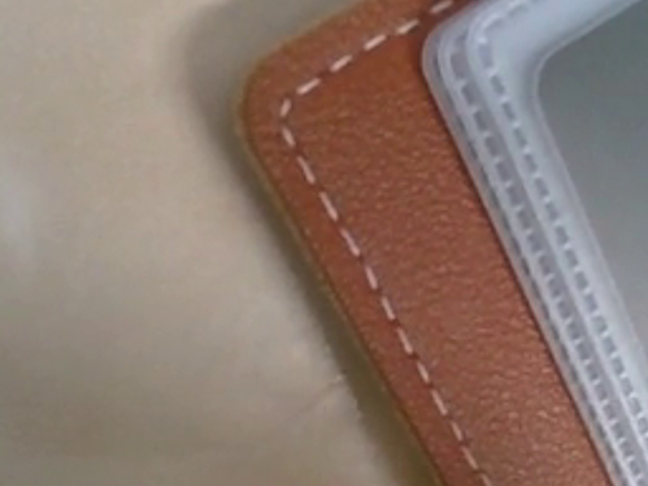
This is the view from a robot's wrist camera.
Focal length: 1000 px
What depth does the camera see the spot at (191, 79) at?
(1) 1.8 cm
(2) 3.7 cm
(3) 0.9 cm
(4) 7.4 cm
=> 4
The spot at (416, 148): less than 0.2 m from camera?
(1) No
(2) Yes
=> 2
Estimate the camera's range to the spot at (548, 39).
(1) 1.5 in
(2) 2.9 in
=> 2
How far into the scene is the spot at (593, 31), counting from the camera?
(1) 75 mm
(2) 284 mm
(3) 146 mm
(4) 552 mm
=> 1
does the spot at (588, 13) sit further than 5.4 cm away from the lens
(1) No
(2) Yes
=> 2
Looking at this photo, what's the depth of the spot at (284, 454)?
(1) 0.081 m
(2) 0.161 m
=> 1
